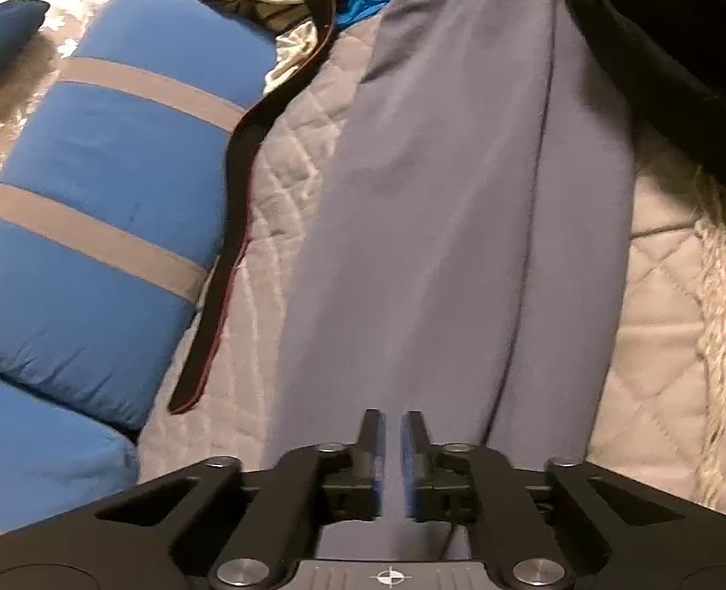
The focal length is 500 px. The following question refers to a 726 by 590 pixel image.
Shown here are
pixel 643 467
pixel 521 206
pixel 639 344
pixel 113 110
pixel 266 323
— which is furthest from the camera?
pixel 113 110

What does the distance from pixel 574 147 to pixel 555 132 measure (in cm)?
1.6

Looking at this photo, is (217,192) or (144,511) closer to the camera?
(144,511)

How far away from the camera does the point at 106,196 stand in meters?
0.545

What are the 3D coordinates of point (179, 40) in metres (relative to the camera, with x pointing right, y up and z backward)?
(-0.264, 0.361, -0.611)

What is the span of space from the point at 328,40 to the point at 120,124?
0.298 m

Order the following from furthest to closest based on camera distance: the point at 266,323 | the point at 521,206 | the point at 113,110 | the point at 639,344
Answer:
the point at 113,110, the point at 266,323, the point at 521,206, the point at 639,344

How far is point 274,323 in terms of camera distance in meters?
0.433

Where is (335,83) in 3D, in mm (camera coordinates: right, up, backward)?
(-34, 241, -537)

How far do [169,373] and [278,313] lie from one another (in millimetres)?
206

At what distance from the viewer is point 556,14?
27.3cm

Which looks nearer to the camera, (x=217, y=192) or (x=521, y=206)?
(x=521, y=206)

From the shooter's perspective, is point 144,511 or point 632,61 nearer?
point 144,511

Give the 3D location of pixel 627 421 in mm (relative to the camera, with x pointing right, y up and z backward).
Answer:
(103, -49, -171)

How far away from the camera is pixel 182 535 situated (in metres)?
0.066

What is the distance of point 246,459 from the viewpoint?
0.367 m

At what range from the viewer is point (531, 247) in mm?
223

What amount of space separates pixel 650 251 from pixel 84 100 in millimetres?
661

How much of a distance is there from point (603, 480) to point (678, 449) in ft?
0.334

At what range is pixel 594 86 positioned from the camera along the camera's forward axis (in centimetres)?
24.2

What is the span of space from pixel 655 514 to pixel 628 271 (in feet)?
0.510

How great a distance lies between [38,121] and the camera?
0.542m

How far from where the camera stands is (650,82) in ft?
0.635
